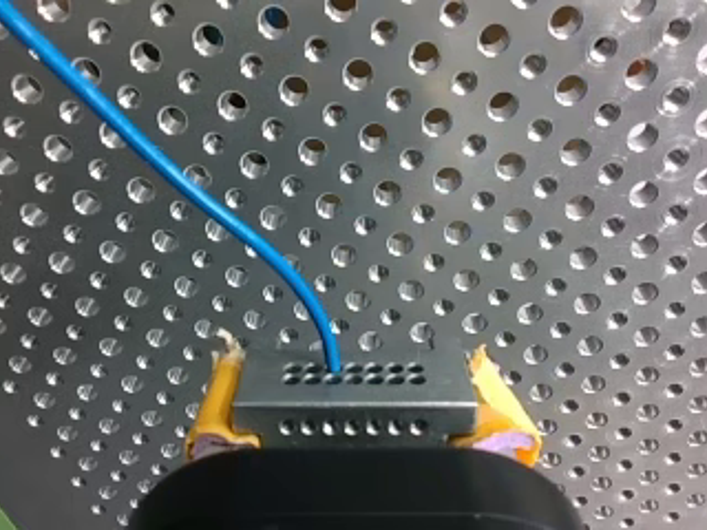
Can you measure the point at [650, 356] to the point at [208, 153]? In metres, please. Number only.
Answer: 0.181
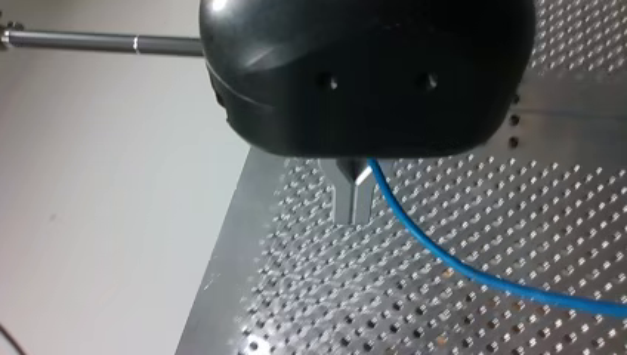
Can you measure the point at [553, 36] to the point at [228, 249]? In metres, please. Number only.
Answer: 0.451
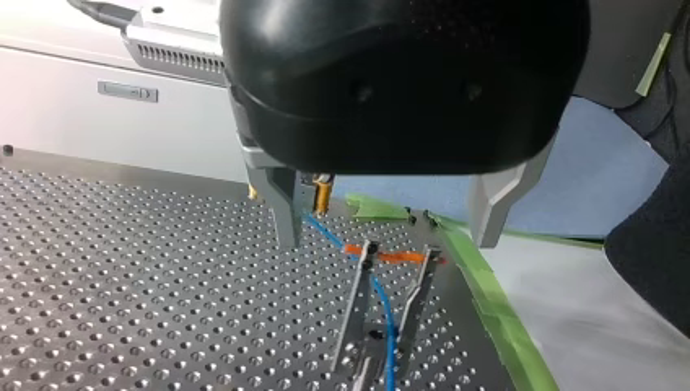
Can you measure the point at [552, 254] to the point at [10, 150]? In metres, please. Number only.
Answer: 0.692
